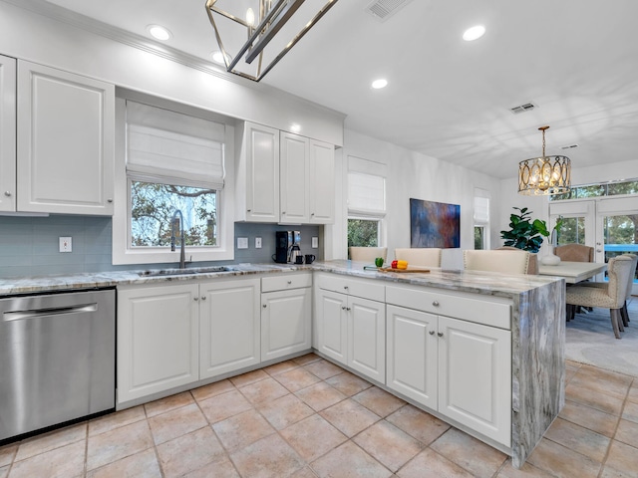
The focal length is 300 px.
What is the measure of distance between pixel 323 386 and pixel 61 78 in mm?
2844

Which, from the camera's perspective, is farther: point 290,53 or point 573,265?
point 573,265

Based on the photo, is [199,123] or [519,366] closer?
[519,366]

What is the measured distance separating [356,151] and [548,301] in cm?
297

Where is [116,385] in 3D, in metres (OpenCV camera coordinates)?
(-1.35, 0.98, 2.02)

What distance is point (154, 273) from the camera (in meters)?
2.52

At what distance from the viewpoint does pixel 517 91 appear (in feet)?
9.88

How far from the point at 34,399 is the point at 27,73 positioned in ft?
6.53

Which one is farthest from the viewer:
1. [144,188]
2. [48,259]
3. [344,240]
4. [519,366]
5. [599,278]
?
[599,278]

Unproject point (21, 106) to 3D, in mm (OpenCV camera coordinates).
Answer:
(-1845, -825, 1881)

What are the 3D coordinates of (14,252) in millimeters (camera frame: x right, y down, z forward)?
(-2075, 92, 2066)

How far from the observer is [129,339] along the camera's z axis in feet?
6.72

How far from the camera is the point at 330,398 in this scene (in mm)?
2195

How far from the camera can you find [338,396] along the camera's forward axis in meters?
2.22

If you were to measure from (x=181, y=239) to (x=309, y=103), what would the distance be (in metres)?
1.94

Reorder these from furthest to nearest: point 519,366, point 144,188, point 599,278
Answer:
point 599,278
point 144,188
point 519,366

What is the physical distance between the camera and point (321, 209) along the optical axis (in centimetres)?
338

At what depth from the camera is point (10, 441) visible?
172 cm

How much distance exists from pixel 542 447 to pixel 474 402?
0.44 metres

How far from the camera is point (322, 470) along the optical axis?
60.0 inches

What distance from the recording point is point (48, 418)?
1802 mm

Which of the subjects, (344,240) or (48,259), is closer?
(48,259)

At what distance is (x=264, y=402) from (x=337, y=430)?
59 centimetres
